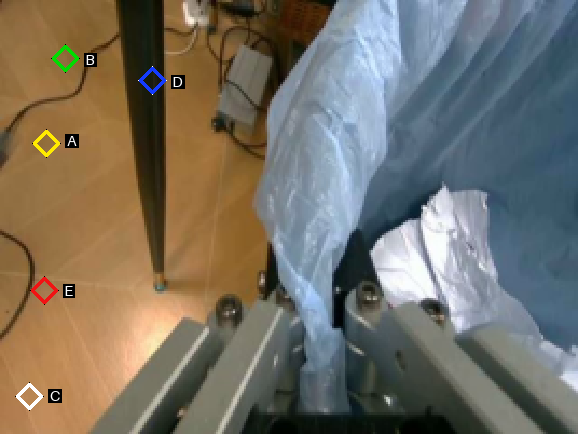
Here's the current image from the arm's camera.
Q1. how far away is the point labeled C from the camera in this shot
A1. 68.1 centimeters

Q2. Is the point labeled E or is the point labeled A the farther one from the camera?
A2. the point labeled A

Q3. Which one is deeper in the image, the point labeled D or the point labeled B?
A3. the point labeled B

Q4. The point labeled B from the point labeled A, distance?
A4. 25.6 centimeters

